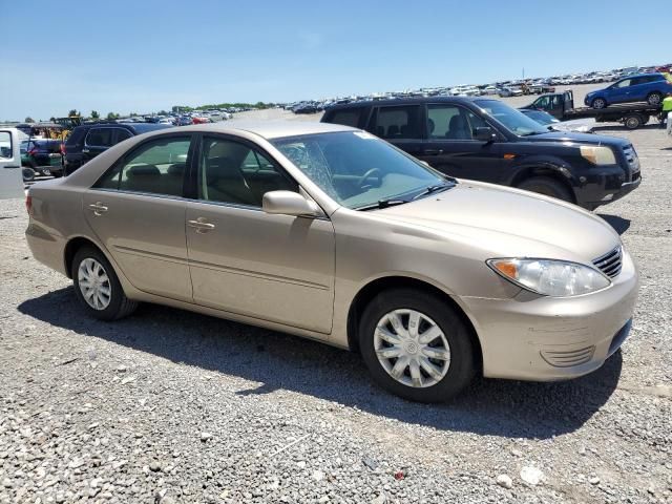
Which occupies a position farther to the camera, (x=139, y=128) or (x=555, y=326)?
(x=139, y=128)

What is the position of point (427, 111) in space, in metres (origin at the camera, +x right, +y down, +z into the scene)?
(1.32, -2.01, 8.13)

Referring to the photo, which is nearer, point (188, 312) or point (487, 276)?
point (487, 276)

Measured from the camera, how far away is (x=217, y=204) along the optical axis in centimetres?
399

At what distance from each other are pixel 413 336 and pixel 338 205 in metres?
0.93

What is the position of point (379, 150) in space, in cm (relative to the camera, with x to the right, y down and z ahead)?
(35, -80, 450)

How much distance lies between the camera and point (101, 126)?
13180mm

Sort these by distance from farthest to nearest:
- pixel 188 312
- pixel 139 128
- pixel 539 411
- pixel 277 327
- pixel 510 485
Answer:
1. pixel 139 128
2. pixel 188 312
3. pixel 277 327
4. pixel 539 411
5. pixel 510 485

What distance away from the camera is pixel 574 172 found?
7199mm

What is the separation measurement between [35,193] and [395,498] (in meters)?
4.28

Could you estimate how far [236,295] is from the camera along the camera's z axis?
3916 mm

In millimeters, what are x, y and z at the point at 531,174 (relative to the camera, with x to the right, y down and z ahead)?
(2605, -1027, 7539)

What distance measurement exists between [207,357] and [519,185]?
5077 mm

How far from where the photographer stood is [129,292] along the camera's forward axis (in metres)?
4.60

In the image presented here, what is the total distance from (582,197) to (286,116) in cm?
6669

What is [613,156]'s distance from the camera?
7.31 m

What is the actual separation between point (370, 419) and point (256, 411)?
0.67 meters

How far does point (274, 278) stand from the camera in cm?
368

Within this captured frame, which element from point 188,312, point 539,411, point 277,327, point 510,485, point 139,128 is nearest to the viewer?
point 510,485

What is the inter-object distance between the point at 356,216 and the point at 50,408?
7.18 ft

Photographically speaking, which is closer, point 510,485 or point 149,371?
point 510,485

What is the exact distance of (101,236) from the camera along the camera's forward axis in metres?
4.60

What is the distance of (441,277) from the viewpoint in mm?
3059
